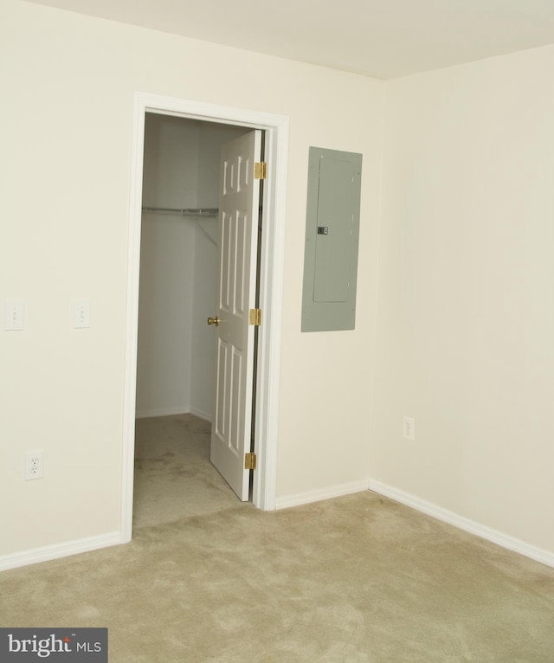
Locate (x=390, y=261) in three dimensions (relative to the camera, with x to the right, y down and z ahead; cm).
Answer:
(66, -40, 398)

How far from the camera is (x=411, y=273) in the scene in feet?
12.6

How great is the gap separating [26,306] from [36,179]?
543 mm

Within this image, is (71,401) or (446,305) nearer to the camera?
(71,401)

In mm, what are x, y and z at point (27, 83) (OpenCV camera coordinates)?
(-1037, -1030, 2844)

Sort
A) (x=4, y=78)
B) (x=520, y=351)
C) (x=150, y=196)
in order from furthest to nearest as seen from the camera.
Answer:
(x=150, y=196)
(x=520, y=351)
(x=4, y=78)

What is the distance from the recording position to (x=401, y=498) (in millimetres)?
3945

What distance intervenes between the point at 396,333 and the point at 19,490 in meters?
2.16

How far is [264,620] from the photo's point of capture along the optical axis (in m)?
2.64

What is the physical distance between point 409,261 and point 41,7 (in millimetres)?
2211

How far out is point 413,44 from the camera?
3.18m

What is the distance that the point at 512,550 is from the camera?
3352mm

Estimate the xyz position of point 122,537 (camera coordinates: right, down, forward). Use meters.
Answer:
(-0.74, 0.99, 3.28)

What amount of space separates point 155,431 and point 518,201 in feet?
10.3

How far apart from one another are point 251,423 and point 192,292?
2.13m

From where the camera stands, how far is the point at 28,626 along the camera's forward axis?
253 centimetres

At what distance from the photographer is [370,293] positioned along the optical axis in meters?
4.05

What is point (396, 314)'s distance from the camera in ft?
13.0

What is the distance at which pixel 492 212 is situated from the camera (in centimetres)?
340

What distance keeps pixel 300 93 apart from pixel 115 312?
4.99ft

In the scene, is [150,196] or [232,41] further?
[150,196]

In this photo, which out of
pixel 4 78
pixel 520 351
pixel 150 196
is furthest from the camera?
pixel 150 196
